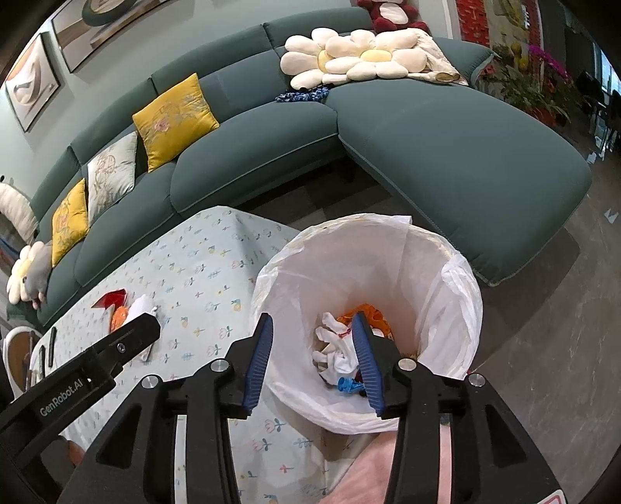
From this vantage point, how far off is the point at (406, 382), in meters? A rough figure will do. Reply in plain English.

From where the picture was taken, the point at (406, 382) is about 0.07m away.

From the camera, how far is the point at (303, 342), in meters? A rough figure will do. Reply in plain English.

The point at (303, 342) sits 0.36m from the camera.

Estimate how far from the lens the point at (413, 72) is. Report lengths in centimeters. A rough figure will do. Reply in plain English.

The z-distance from the camera to the point at (413, 72) is 78cm.

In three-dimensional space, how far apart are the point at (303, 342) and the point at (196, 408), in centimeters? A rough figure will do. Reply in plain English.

The actual distance between the point at (303, 342) and the point at (196, 408) is close to 31cm.

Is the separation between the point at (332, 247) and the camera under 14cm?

no

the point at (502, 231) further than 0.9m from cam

no

